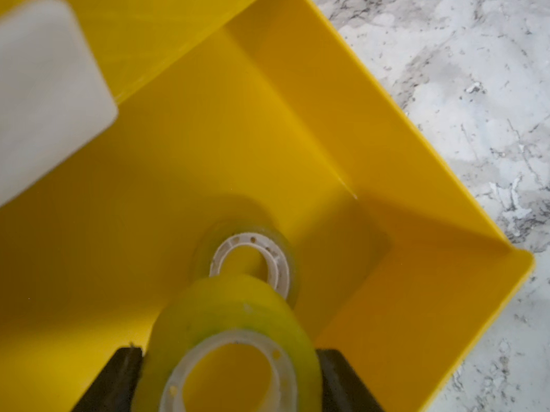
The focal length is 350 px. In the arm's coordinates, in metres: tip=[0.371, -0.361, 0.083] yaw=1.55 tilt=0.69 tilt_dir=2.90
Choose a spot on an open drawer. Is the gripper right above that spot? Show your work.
Open drawer: pixel (396, 151)
Spot straight below the gripper: (198, 317)
Error right in the picture ≈ 0.069 m
Error up in the picture ≈ 0.062 m
Picture right, in the arm's axes = (cos(yaw), sin(yaw)) = (cos(1.55), sin(1.55)) = (0.021, 1.000)
Picture up, in the arm's axes = (-sin(yaw), cos(yaw)) = (-1.000, 0.021)
Move = error right × picture right + error up × picture up = 0.069 × (0.021, 1.000) + 0.062 × (-1.000, 0.021) = (-0.061, 0.070) m
Goal = tip + move = (0.371, -0.361) + (-0.061, 0.070) = (0.310, -0.291) m
Distance to move = √((-0.061)² + 0.070²) = 0.093 m
Lined up (within 0.02 m)? 0.093 ≥ 0.02, so no
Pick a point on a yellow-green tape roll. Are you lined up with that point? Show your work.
Yellow-green tape roll: pixel (222, 302)
Spot straight below the gripper: (198, 317)
Error right in the picture ≈ -0.004 m
Error up in the picture ≈ 0.019 m
Picture right, in the arm's axes = (cos(yaw), sin(yaw)) = (cos(1.55), sin(1.55)) = (0.021, 1.000)
Picture up, in the arm's axes = (-sin(yaw), cos(yaw)) = (-1.000, 0.021)
Move = error right × picture right + error up × picture up = -0.004 × (0.021, 1.000) + 0.019 × (-1.000, 0.021) = (-0.019, -0.004) m
Goal = tip + move = (0.371, -0.361) + (-0.019, -0.004) = (0.352, -0.365) m
Distance to move = √((-0.019)² + (-0.004)²) = 0.019 m
Lined up (within 0.02 m)? 0.019 < 0.02, so yes
